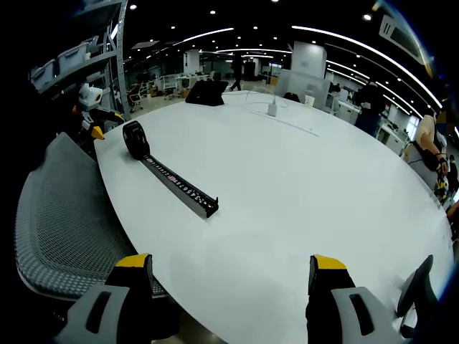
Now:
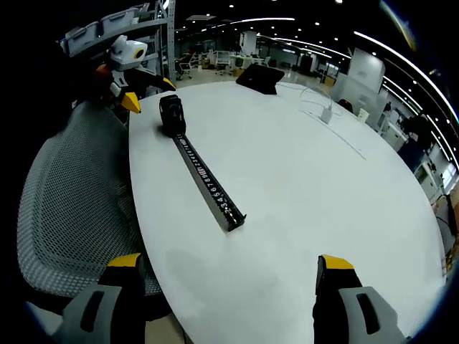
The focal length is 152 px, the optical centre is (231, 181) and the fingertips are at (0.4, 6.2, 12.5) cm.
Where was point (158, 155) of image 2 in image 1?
[130, 175]
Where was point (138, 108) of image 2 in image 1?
[104, 138]
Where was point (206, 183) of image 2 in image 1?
[177, 185]
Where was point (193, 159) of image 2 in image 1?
[163, 171]
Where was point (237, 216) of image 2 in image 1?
[210, 202]
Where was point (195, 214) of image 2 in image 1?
[175, 212]
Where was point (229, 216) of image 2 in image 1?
[204, 204]
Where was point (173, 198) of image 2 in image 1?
[152, 205]
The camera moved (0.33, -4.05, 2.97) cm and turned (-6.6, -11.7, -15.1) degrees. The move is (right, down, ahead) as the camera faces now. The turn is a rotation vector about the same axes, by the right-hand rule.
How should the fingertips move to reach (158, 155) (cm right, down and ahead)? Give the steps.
Match in image 1: (130, 175)
Lens distortion: too large to triangulate
Depth ≈ 26.9 cm
Right of the camera ≈ -14.0 cm
Down from the camera ≈ -5.1 cm
From the fingertips = (right, down, depth) - fingertips = (-14.0, -5.1, 26.9) - (0.4, 6.2, 12.5) = (-14.4, -11.3, 14.4) cm
Between the fingers? no
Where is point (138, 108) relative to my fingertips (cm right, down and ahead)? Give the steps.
Match in image 1: (104, 138)
Lens distortion: too large to triangulate
Depth ≈ 20.0 cm
Right of the camera ≈ -15.5 cm
Down from the camera ≈ -12.3 cm
From the fingertips = (right, down, depth) - fingertips = (-15.5, -12.3, 20.0) - (0.4, 6.2, 12.5) = (-15.9, -18.5, 7.5) cm
Between the fingers? no
